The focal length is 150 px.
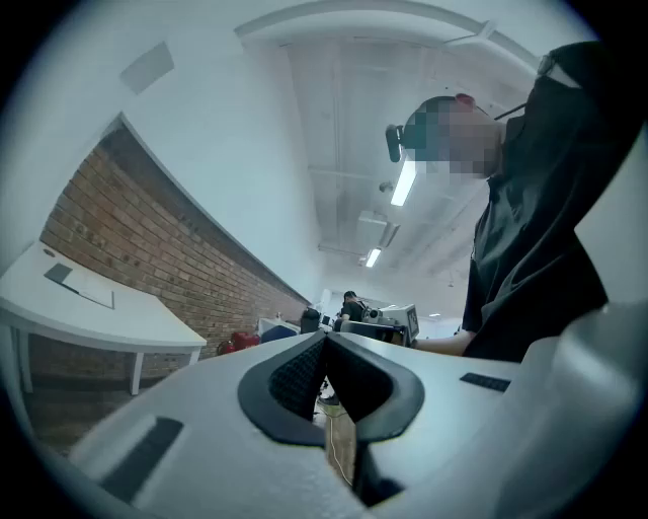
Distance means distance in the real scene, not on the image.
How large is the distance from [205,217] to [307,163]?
1825 millimetres

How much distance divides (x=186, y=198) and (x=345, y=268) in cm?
493.9

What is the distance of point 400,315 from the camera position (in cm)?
25.2

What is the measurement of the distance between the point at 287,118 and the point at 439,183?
90.88 inches

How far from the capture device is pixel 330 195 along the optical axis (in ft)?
9.05

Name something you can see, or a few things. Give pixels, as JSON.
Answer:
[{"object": "red brick wall", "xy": [152, 243]}]

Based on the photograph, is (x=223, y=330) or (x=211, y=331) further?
(x=223, y=330)

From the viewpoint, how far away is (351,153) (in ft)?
6.30

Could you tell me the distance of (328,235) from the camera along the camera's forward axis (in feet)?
13.15

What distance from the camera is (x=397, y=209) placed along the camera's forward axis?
2.63m

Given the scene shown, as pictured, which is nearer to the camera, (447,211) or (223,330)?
(223,330)

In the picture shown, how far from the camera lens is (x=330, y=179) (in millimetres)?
2449

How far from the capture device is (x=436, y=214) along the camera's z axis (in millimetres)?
2397

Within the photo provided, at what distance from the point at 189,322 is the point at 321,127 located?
102.72 inches

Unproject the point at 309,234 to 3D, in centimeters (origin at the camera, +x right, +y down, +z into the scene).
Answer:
(-29.7, -46.5, 316.5)

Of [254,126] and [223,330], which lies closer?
[254,126]

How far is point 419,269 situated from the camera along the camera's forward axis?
14.149 feet

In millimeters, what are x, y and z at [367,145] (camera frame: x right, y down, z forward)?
(585, -1500, 1750)
